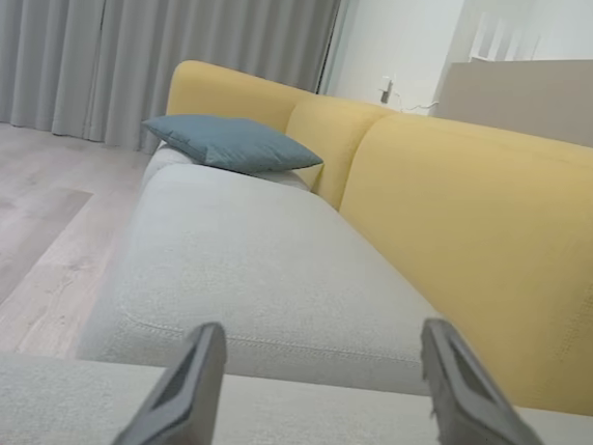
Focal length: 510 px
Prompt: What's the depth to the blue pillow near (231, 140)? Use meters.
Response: About 1.736 meters from the camera.

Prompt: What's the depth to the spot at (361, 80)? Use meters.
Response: About 2.831 meters from the camera.

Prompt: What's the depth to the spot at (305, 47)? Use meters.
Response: About 3.723 meters from the camera.

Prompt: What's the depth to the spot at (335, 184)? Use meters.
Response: About 1.806 meters from the camera.

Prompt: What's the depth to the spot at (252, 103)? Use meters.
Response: About 2.863 meters from the camera.

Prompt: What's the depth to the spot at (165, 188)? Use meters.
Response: About 1.237 meters from the camera.

